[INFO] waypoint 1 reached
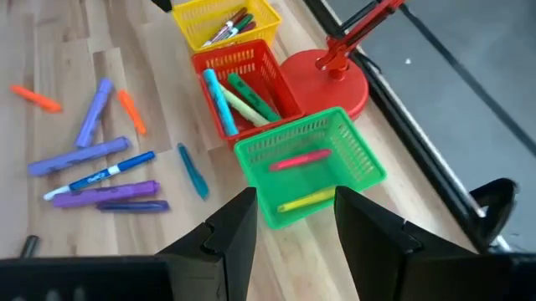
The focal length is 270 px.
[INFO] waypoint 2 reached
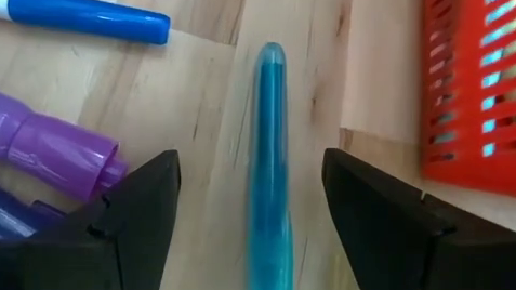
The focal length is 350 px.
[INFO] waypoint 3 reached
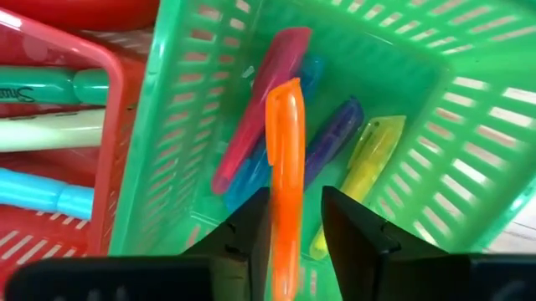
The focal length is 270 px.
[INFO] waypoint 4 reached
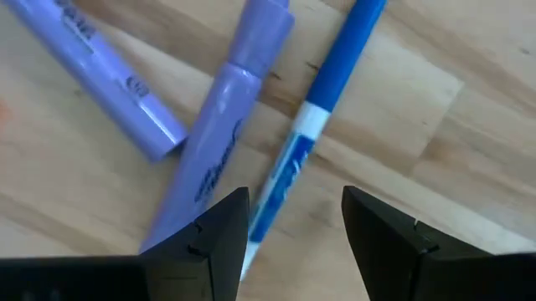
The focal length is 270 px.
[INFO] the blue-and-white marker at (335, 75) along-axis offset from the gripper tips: 9 millimetres
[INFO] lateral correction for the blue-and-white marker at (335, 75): right
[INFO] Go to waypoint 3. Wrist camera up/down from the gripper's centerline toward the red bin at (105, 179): up
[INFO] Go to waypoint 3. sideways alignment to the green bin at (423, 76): right: 54 millimetres
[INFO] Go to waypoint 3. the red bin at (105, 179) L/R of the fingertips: left
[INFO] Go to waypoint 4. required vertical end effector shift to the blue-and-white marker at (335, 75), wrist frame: up: 46 millimetres
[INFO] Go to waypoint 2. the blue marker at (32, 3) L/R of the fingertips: left
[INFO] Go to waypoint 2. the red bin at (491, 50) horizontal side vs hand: right
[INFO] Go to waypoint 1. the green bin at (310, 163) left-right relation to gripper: right
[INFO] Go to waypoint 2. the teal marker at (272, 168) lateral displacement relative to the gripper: right: 4 millimetres
